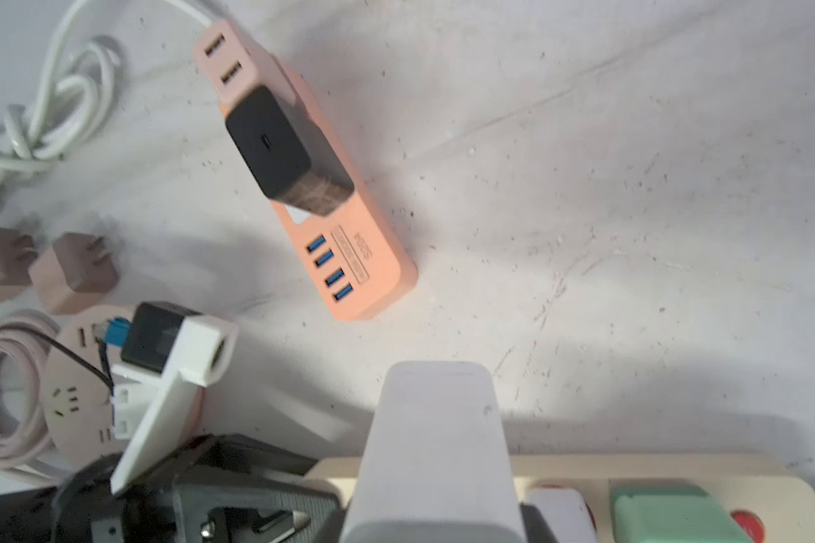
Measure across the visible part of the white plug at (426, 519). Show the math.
Real size ≈ 2.9 cm
Edge pixels: (345, 519), (522, 519)
Size in pixels = 522 - 345 = 177 px
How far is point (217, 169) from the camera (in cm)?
30.4
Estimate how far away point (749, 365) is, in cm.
21.9
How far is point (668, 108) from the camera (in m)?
0.233
